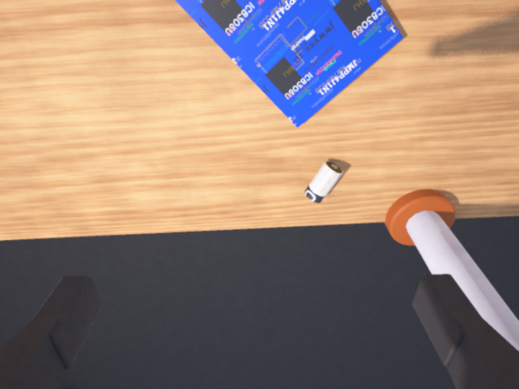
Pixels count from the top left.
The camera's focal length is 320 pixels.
jaw tips to the battery forward along the approach axis: 276 mm
jaw tips to the spot at x=50, y=47 forward along the approach axis: 285 mm
jaw tips to the book forward along the approach axis: 276 mm
jaw tips to the spot at x=296, y=151 forward along the approach axis: 298 mm
